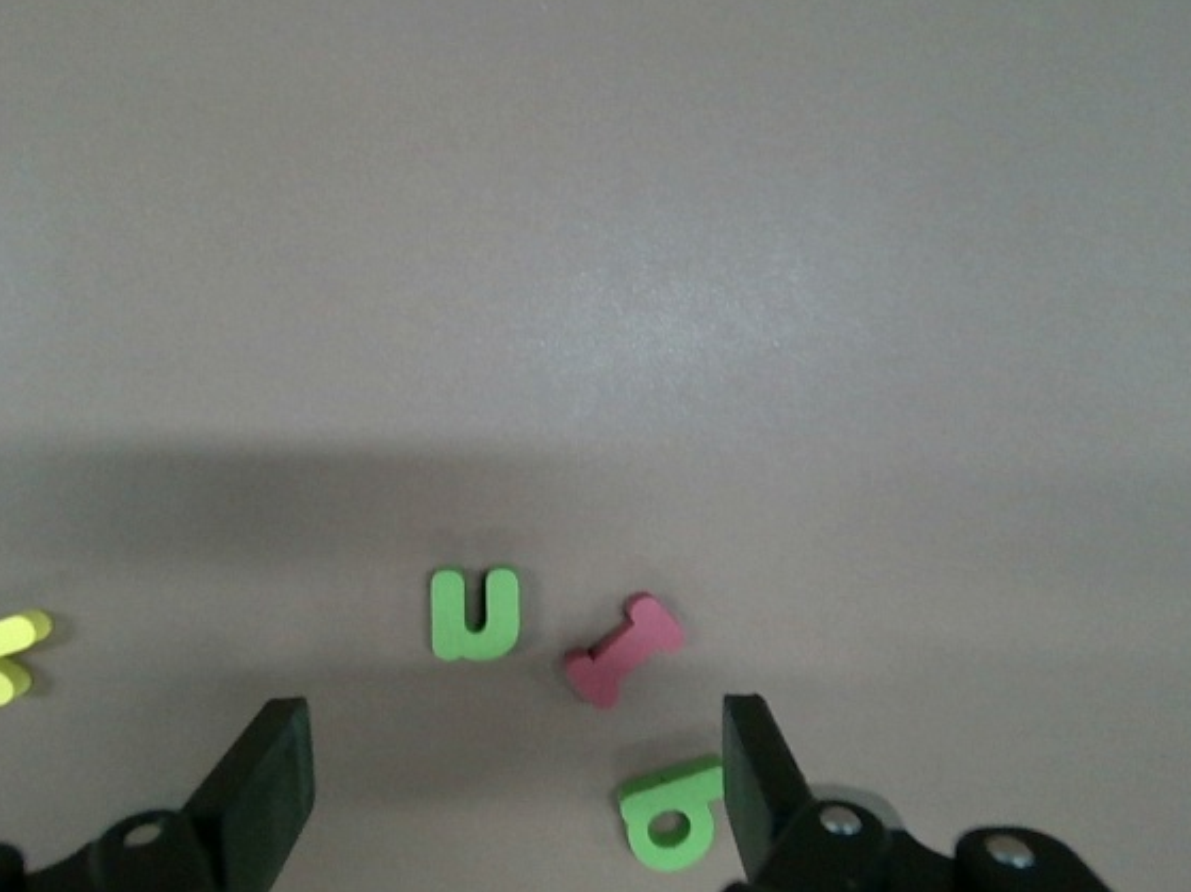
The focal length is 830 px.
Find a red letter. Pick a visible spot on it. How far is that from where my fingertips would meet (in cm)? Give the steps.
Where the fingertips would meet: at (517, 720), depth: about 16.4 cm
Red letter: at (625, 650), depth: about 22.0 cm
Ahead = object depth - fingertip depth = 22.0 - 16.4 = 5.6 cm
Right of the fingertips: about 2.5 cm
Down from the fingertips: about 0.2 cm
Total distance = sqrt(ahead^2 + right^2 + down^2) = sqrt(5.6^2 + 2.5^2 + 0.2^2) = 6.1 cm
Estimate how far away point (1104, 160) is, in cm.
23.3
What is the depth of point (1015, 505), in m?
0.23
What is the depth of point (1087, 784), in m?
0.24
